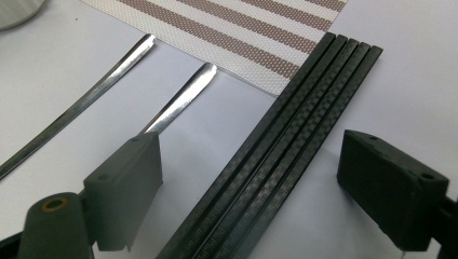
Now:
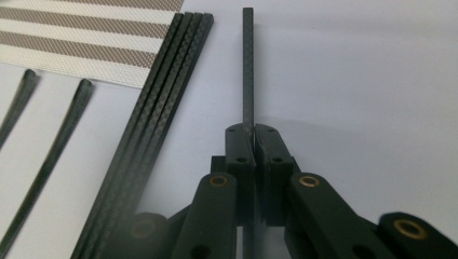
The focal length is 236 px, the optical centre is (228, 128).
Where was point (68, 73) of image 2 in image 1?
[189, 52]
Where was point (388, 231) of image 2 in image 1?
on the gripper
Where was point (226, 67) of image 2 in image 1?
[377, 106]
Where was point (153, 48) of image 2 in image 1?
[292, 59]
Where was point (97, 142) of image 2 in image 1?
[208, 136]
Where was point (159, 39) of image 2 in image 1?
[300, 52]
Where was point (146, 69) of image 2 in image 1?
[280, 77]
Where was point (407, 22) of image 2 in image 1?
out of view
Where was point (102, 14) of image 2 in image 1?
[238, 9]
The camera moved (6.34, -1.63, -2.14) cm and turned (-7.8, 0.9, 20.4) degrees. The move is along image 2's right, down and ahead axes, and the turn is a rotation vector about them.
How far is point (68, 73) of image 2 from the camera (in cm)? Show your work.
Same point in image 1: (189, 52)
Lens distortion: small
Corrected for the turn = (189, 52) rotated by (7.8, -0.9, -20.4) degrees = (152, 36)
Shift in x = 152 - 68 = 84 px
Pixels from centre = 152 - 228 = -76 px
Depth = (focal length · move right - pixels from centre · move ahead) / shift = (236 · 6.34 - (-76) · (-2.14)) / 84 = (1496.24 - 162.64) / 84 = 1333.6 / 84 = 15.9 cm
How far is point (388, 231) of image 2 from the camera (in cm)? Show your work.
Same point in image 1: it moves with the camera, so can't triangulate
Depth by eye ≈ 5.4 cm
